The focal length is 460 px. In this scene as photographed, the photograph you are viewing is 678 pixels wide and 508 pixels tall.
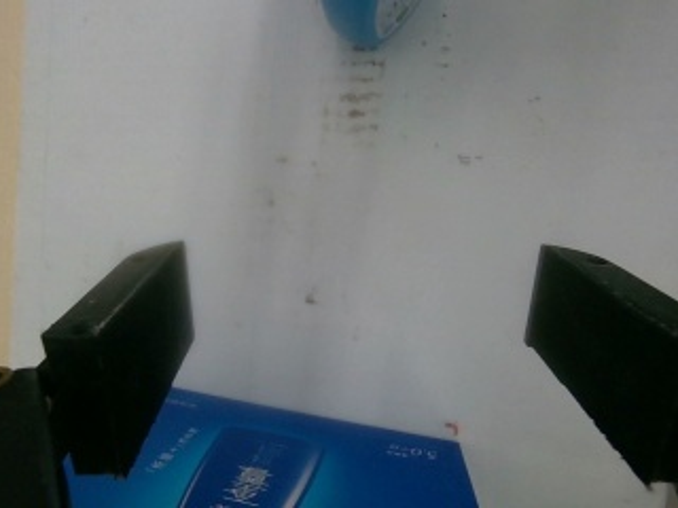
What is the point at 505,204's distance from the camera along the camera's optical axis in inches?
12.38

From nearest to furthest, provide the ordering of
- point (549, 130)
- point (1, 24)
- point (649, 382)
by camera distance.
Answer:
point (649, 382)
point (549, 130)
point (1, 24)

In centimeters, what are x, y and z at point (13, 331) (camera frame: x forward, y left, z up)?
(36.2, 27.0, -6.4)

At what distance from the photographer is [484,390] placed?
0.32 metres

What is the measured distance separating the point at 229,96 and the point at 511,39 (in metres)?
0.20

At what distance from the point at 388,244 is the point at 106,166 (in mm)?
223

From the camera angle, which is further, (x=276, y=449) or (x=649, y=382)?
(x=276, y=449)

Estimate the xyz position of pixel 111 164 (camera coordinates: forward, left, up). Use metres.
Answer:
(0.343, 0.176, 0.070)

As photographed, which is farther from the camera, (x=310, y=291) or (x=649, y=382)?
(x=310, y=291)

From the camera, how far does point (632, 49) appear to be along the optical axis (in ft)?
0.99

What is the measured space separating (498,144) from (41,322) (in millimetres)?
376

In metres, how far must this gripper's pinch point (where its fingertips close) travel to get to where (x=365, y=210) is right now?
0.21

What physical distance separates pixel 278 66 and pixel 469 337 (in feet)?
0.77

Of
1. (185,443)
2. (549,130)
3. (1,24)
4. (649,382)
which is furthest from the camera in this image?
(1,24)

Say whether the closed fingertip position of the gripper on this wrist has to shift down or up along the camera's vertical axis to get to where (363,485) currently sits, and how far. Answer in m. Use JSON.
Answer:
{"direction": "down", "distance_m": 0.123}

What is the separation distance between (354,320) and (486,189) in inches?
5.02

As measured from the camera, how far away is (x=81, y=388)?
6.7 cm

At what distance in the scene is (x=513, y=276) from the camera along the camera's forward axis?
317 mm

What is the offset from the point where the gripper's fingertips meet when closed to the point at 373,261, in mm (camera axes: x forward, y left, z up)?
(213, -20, 1)

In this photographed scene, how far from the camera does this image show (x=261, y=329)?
13.28 inches

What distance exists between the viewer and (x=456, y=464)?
0.29m

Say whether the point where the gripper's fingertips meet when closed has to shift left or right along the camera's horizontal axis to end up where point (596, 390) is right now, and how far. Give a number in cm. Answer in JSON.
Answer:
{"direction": "right", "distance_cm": 4.2}

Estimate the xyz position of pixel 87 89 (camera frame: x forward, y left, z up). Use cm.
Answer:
(34.1, 19.4, 12.7)

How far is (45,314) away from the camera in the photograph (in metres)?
0.36

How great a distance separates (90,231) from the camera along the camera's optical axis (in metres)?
0.35

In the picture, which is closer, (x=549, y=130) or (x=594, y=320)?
(x=594, y=320)

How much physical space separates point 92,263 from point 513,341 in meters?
0.32
